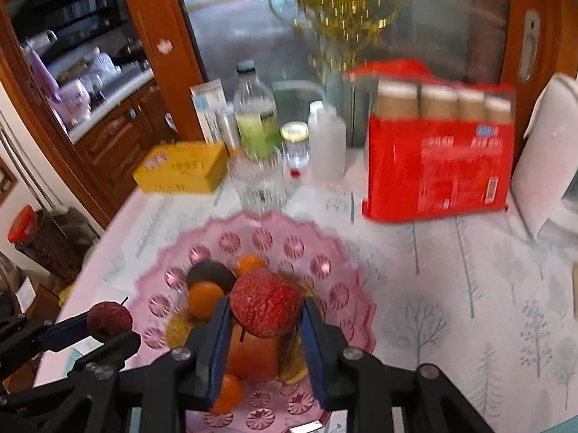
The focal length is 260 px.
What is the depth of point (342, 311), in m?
0.264
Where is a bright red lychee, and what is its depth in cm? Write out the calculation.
Location: (266, 303)
Endpoints: (233, 288), (297, 320)
Apparent span = √((297 - 233)² + (320 - 288)²) = 72 px
Real span ≈ 3.0 cm
Distance from the camera = focal length × real span / apparent span = 260 × 3.0 / 72 = 10.8 cm
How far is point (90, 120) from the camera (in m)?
0.968
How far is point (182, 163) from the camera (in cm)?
47.2
